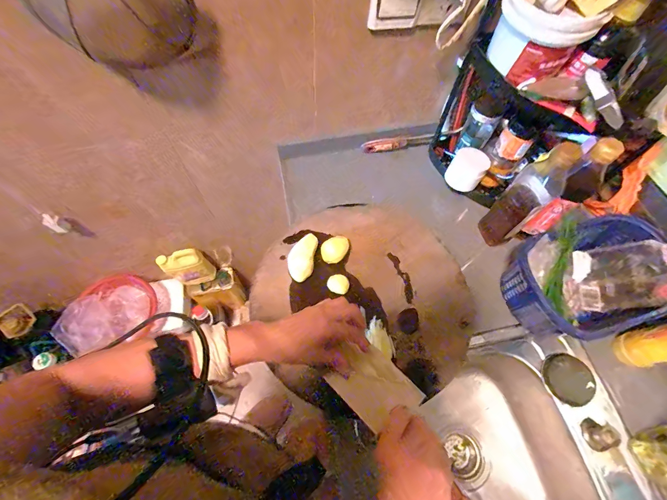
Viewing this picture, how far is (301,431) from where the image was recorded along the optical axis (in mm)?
377

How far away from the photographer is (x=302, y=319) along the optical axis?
0.421 meters

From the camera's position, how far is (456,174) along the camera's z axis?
25.89 inches

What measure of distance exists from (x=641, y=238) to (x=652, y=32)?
1.040 ft

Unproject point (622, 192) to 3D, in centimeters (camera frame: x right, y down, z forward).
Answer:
(49.8, -9.9, 54.6)

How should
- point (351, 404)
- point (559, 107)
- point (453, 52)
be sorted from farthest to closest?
point (453, 52) > point (559, 107) > point (351, 404)

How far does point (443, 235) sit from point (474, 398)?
15.75 inches

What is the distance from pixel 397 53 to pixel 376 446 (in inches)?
25.19

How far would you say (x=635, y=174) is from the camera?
52.7 cm

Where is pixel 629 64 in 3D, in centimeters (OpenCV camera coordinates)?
(40.4, -25.4, 43.3)

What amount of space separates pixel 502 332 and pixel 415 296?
0.179 meters

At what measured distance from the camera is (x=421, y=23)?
54.2 centimetres

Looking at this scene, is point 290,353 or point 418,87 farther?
point 418,87

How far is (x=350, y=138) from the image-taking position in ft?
2.381

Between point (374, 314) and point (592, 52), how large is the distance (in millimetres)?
497

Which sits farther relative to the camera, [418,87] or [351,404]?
[418,87]

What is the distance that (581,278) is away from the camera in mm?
599

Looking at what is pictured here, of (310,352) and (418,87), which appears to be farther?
(418,87)

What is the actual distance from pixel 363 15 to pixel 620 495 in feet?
2.781

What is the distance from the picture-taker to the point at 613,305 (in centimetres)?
54.7

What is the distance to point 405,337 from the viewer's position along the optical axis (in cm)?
52.0

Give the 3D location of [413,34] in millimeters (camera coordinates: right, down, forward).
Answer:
(143, -387, 568)

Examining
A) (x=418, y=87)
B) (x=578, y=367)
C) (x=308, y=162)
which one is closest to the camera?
(x=578, y=367)
